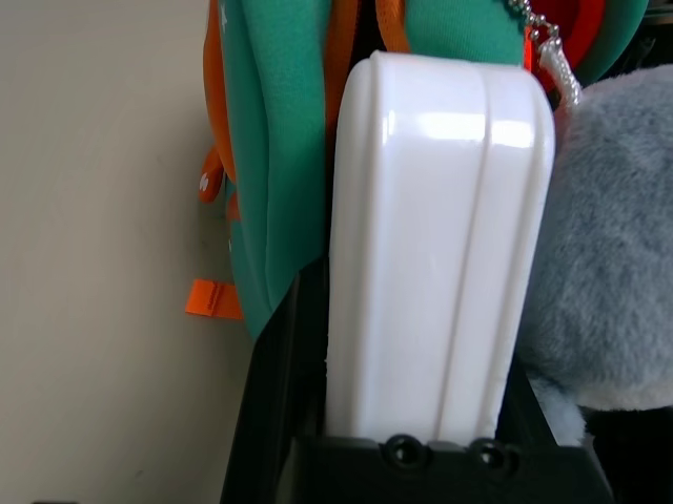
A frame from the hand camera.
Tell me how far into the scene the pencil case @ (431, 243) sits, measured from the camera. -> 0.069 m
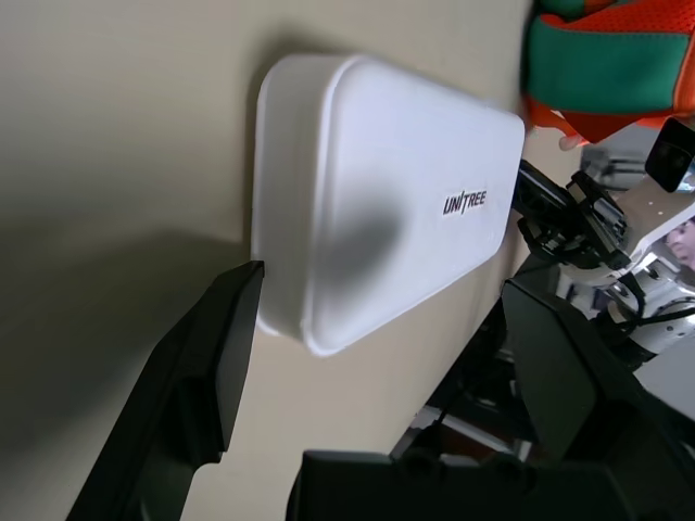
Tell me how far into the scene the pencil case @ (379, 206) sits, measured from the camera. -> 0.146 m
